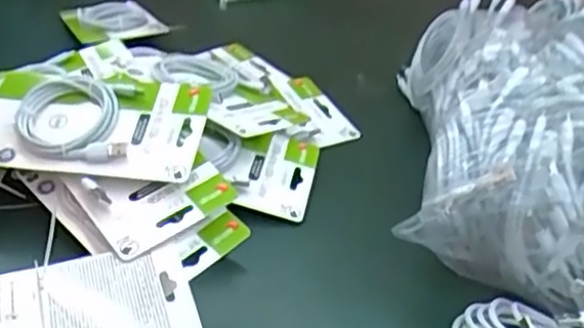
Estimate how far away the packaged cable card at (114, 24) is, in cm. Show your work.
Edges: (59, 13), (170, 29)
Physical size ≈ 13.2 cm
Apparent size = √((170 - 59)² + (29 - 13)²) = 112 px
Focal length ≈ 710 px
Distance from the camera = focal length × physical size / apparent size = 710 × 13.2 / 112 = 83.7 cm
